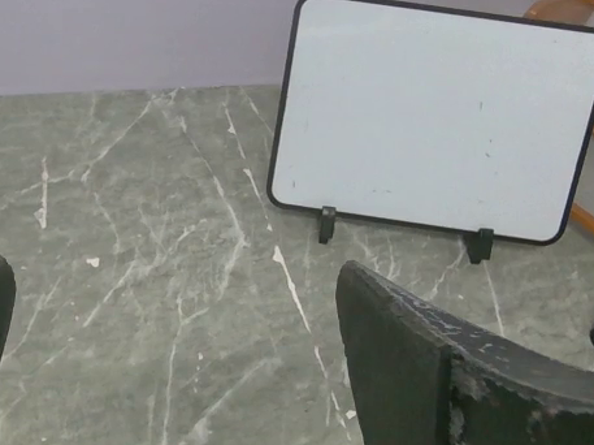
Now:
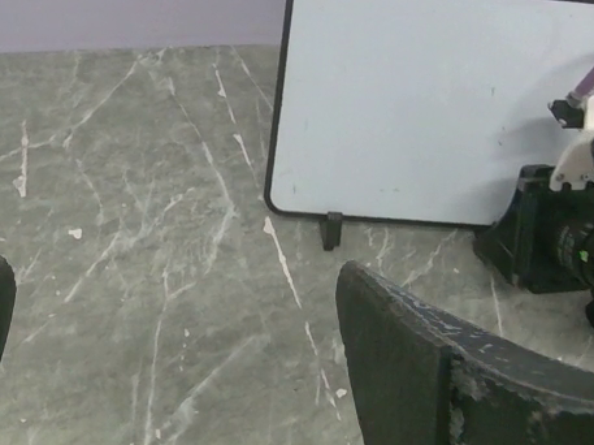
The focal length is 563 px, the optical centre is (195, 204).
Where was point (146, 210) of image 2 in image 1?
[160, 240]
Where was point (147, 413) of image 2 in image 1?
[163, 433]
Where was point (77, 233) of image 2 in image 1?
[95, 262]
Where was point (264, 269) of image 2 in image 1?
[274, 296]
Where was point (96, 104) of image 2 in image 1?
[113, 141]
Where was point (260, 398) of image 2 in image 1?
[272, 419]
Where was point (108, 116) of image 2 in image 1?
[124, 152]
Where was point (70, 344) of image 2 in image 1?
[89, 366]
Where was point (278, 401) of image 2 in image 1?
[290, 422]
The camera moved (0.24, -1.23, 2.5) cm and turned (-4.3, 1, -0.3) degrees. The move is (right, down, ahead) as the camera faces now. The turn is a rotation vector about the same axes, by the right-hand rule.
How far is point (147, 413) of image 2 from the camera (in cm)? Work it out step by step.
In image 1: (163, 433)
Lens distortion: small
Without the rotation = (163, 433) rotated by (4.3, -1, 0.3) degrees = (153, 385)
Shift in y = 385 - 413 = -28 px
Pixels from centre = 385 - 204 = 181 px
Depth = (focal length * move down - pixels from centre * move ahead) / shift = (563 * (-1.23) - 181 * 2.5) / (-28) = (-692.49 - 452.5) / (-28) = -1144.99 / (-28) = 40.9 cm
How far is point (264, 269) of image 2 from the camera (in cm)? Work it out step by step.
In image 1: (274, 296)
Lens distortion: small
Without the rotation = (274, 296) rotated by (4.3, -1, 0.3) degrees = (263, 253)
Shift in y = 253 - 269 = -16 px
Pixels from centre = 253 - 204 = 49 px
Depth = (focal length * move down - pixels from centre * move ahead) / shift = (563 * (-1.23) - 49 * 2.5) / (-16) = (-692.49 - 122.5) / (-16) = -814.99 / (-16) = 50.9 cm
